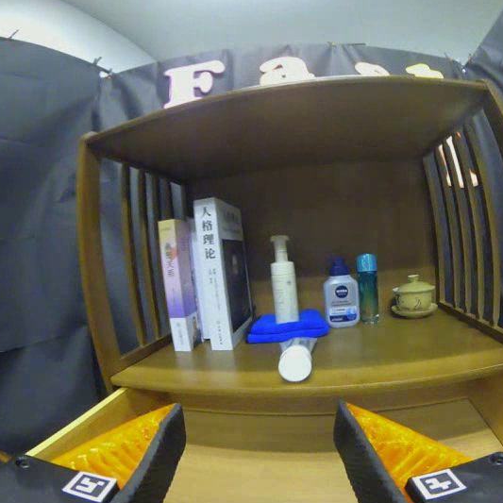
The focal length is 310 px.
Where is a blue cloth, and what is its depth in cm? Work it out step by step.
Position in the image: (267, 333)
Edge pixels: (249, 330), (326, 321)
Apparent span = √((326 - 249)² + (330 - 321)²) = 78 px
Actual span ≈ 12.4 cm
Distance = focal length · actual span / apparent span = 310 · 12.4 / 78 = 49.3 cm
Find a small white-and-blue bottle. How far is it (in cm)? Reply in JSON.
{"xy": [338, 286], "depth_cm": 51.1}
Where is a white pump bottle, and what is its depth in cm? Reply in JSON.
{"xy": [283, 267], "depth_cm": 53.1}
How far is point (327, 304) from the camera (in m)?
0.521
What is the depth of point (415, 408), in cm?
38.3
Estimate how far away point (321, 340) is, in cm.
46.4
